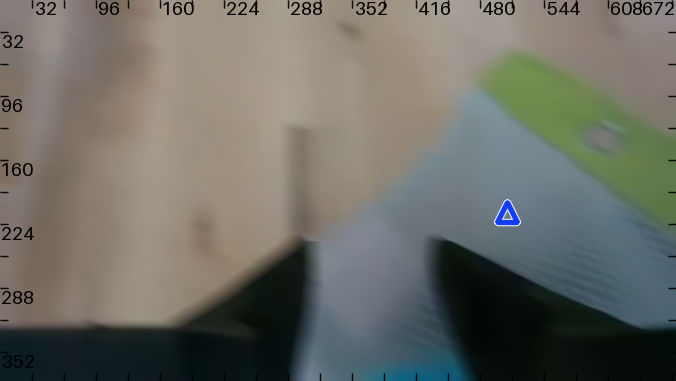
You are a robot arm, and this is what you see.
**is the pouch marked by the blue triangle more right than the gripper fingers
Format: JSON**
{"value": true}

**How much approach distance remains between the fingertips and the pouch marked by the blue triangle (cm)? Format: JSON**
{"value_cm": 5.9}

